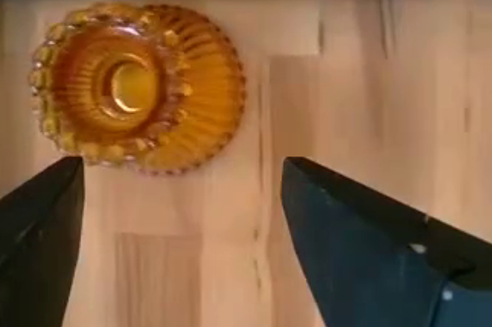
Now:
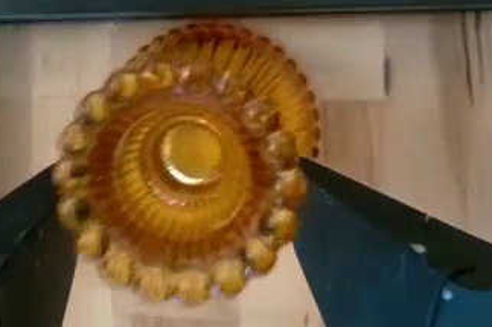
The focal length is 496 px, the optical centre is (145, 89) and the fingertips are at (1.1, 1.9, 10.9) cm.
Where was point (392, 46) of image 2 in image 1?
[325, 12]
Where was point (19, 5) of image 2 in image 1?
out of view
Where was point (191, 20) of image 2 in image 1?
out of view
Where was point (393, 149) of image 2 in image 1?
[325, 98]
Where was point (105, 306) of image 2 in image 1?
[94, 225]
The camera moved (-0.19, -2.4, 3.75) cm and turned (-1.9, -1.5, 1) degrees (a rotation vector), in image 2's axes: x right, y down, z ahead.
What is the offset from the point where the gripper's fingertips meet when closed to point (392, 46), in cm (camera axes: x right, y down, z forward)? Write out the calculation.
Match in image 1: (325, 12)
Lens distortion: small
With the camera's turn undone = (325, 12) rotated by (1.9, 1.5, -1) degrees = (339, -9)
Shift in y = -9 − 46 = -55 px
Pixels from centre = -9 − 89 = -98 px
Depth = (focal length × move down − pixels from centre × move ahead) / shift = (496 × (-2.4) − (-98) × 3.75) / (-55) = (-1190.4 − (-367.5)) / (-55) = -822.9 / (-55) = 15.0 cm
Right of the camera = (x − centre x) × depth / focal length = (392 − 145) × 15.0 / 496 = 7.5 cm
Down from the camera = (y − centre y) × depth / focal length = (46 − 89) × 15.0 / 496 = -1.3 cm
From the fingertips = (right, down, depth) − fingertips = (7.5, -1.3, 15.0) − (1.1, 1.9, 10.9) = (6.4, -3.2, 4.1) cm
If I closed now, would that point be between the fingertips? no
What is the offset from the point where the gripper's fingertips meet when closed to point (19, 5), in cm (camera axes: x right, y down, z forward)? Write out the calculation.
Match in image 1: out of view, so can't triangulate
Depth ≈ 15.7 cm
Right of the camera = (x − centre x) × depth / focal length = (19 − 145) × 15.7 / 496 = -4.0 cm
Down from the camera = (y − centre y) × depth / focal length = (5 − 89) × 15.7 / 496 = -2.7 cm
From the fingertips = (right, down, depth) − fingertips = (-4.0, -2.7, 15.7) − (1.1, 1.9, 10.9) = (-5.1, -4.6, 4.8) cm
If I closed now, would that point be between the fingertips? no
